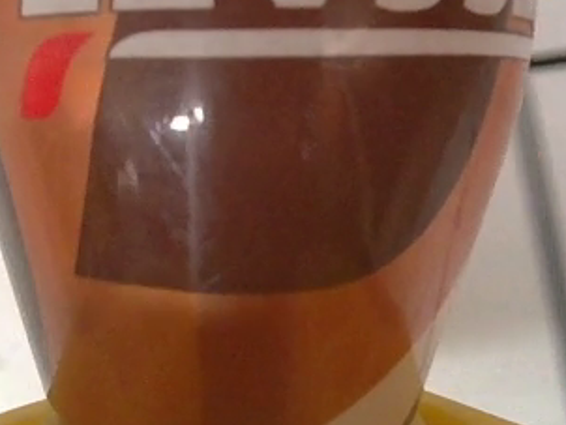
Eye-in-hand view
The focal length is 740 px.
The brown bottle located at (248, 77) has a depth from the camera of 5.3 cm.
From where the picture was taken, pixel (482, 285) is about 17.3 cm away.
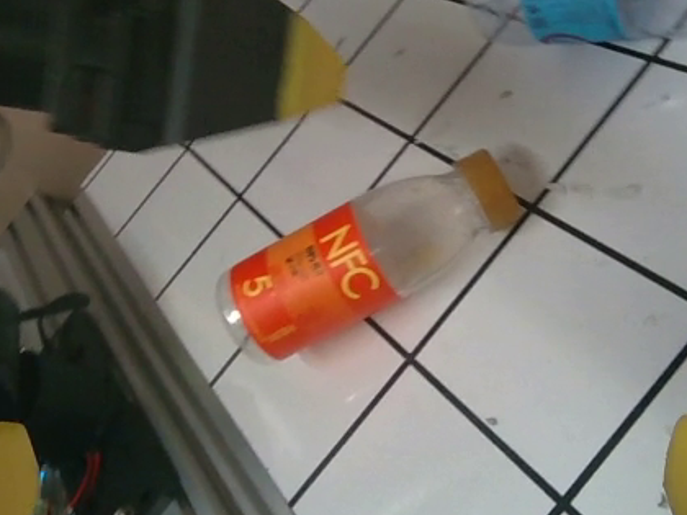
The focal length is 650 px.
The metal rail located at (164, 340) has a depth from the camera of 44.8 cm.
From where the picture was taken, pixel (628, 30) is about 31.5 cm away.
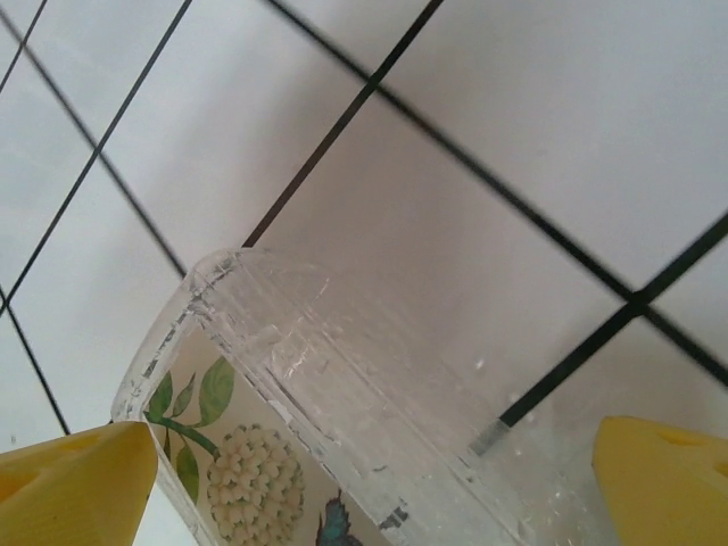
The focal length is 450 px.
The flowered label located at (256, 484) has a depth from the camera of 10.0 cm.
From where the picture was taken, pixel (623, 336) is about 10.7 cm away.
